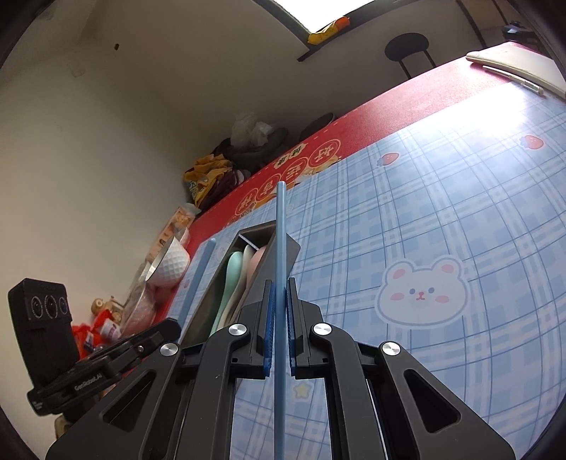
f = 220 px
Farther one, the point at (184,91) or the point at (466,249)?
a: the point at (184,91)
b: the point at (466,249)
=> a: the point at (184,91)
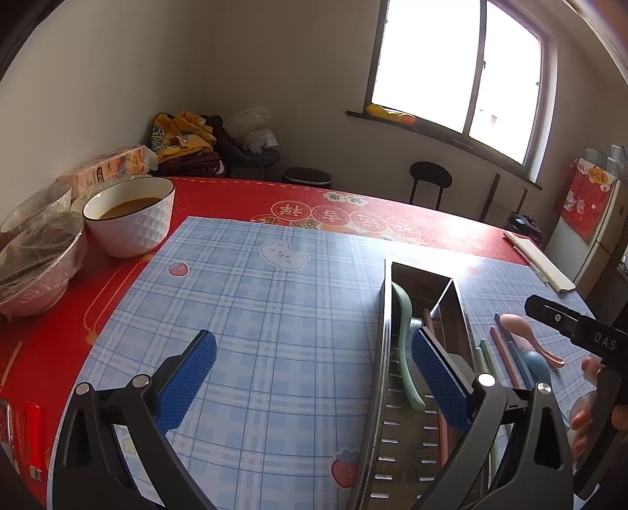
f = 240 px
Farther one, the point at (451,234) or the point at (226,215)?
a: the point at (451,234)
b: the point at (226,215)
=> a: the point at (451,234)
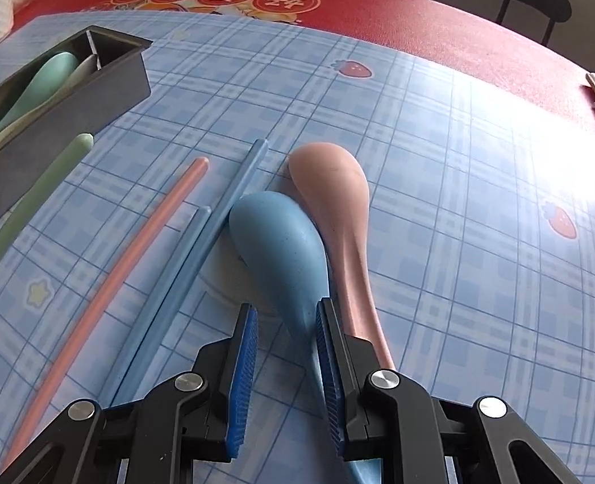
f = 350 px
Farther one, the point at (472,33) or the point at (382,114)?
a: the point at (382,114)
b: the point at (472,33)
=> b: the point at (472,33)
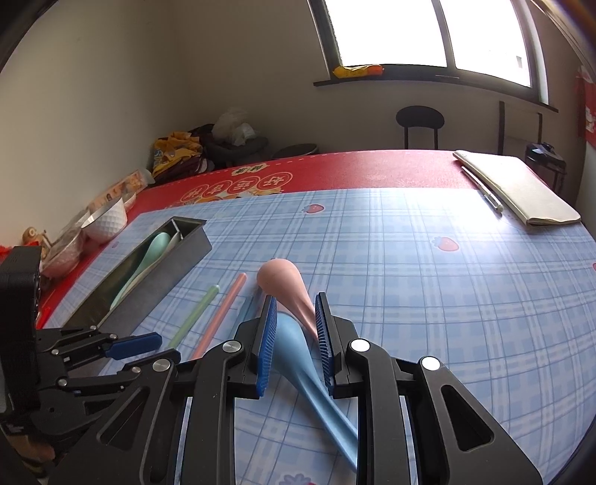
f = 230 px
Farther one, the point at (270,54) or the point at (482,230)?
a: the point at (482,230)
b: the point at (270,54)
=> b: the point at (270,54)
